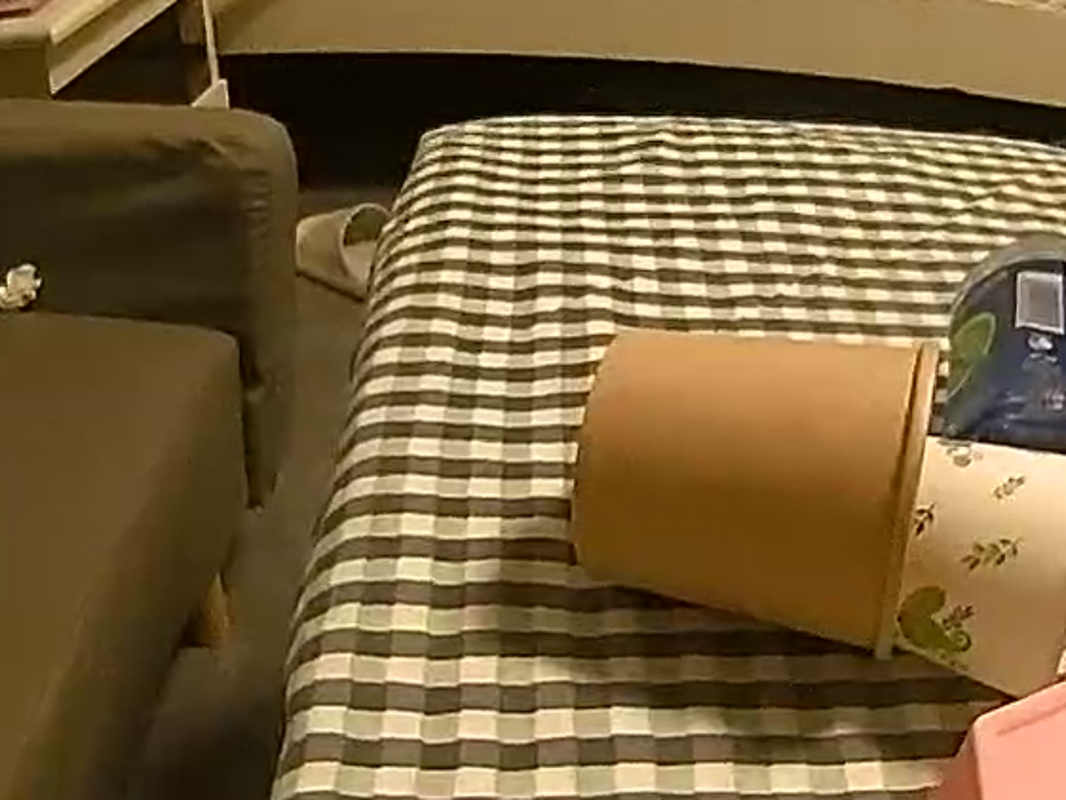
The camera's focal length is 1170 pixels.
### Would 'it's to the right of the white paper cup seen at column 998, row 525' be a correct hint for locating the brown paper cup seen at column 745, row 474 in this photo? Return JSON.
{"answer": "no"}

### If someone pokes the right side of the brown paper cup seen at column 745, row 474 from the camera's perspective, does it slide farther or closer with respect to the white paper cup seen at column 998, row 525? Return JSON.
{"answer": "farther"}

